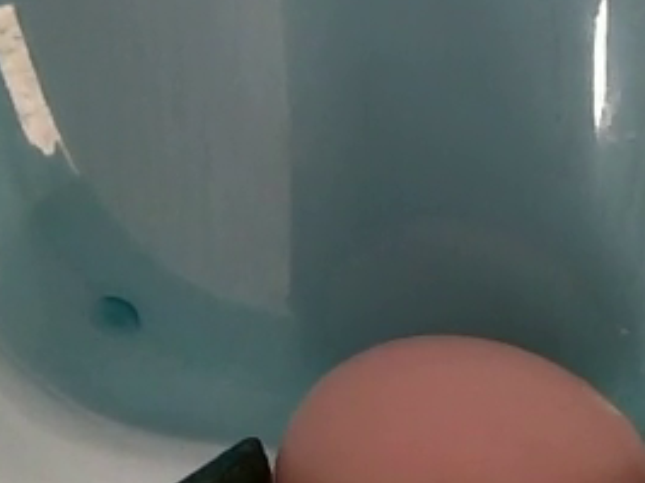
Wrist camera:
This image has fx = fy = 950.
From where the picture was taken, the spot at pixel x=399, y=288 is about 159 millimeters away.
In this image, the depth of the spot at pixel x=175, y=373 is roughly 172 millimeters.
From the look of it, the spot at pixel x=629, y=3 is 136 millimeters from the camera.
Measured from the camera, the spot at pixel x=1, y=44 is 156 millimeters away.
Relative to the camera, the spot at pixel x=218, y=281 sits at a depth of 164 millimeters.
The spot at pixel x=580, y=25 is at a depth of 138 millimeters.
The spot at pixel x=479, y=134 sits 147 millimeters from the camera.
